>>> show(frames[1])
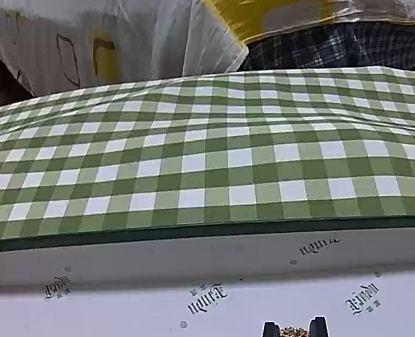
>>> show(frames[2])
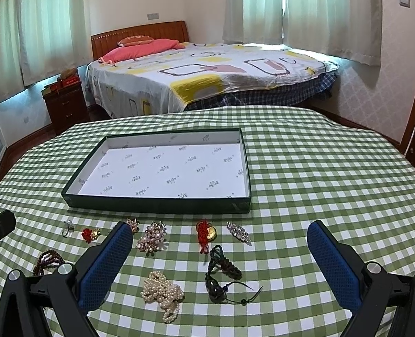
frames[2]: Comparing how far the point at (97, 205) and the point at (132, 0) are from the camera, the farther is the point at (132, 0).
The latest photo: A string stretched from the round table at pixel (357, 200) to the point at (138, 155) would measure 0.451 metres.
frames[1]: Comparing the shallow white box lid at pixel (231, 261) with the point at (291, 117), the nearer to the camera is the shallow white box lid at pixel (231, 261).
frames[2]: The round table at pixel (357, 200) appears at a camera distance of 0.296 metres.
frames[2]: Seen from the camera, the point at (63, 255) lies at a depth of 0.253 metres.
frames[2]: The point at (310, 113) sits 0.627 metres from the camera.
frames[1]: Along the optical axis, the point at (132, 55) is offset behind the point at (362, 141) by 0.266 metres.
